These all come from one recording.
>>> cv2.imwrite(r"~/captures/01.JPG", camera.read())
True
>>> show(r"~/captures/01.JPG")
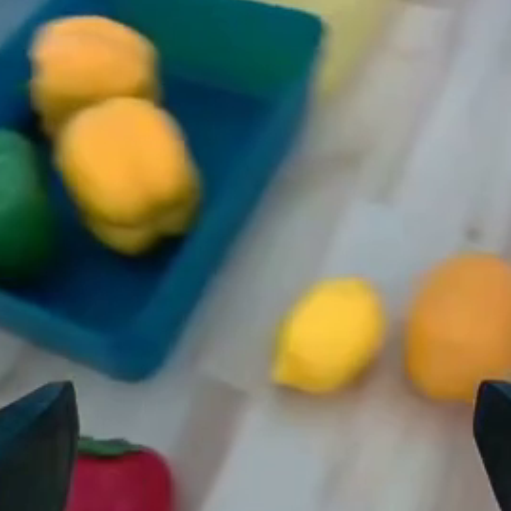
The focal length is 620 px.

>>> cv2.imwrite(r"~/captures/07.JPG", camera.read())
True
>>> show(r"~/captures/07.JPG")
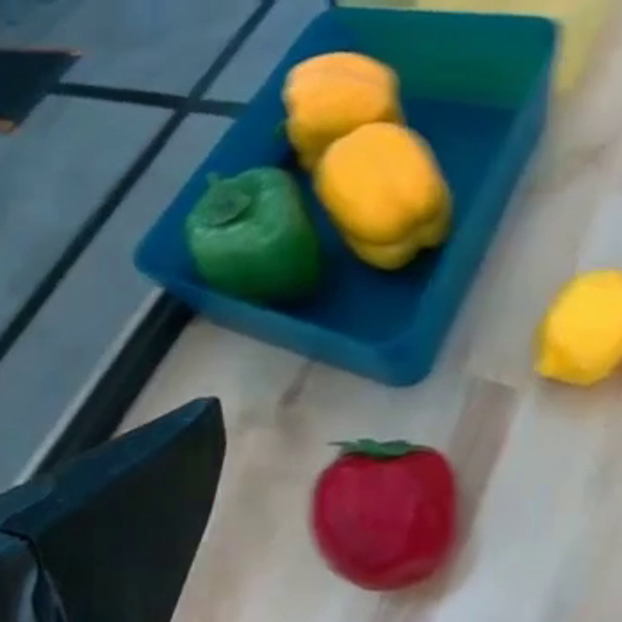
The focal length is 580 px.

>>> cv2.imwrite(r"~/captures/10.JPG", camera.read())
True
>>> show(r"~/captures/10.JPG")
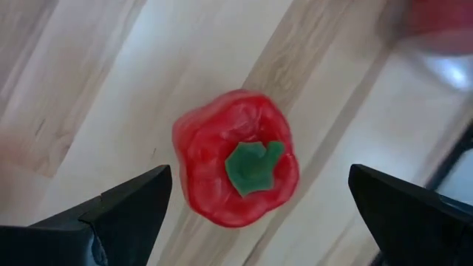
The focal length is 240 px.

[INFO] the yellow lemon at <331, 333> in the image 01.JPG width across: 0.049 m
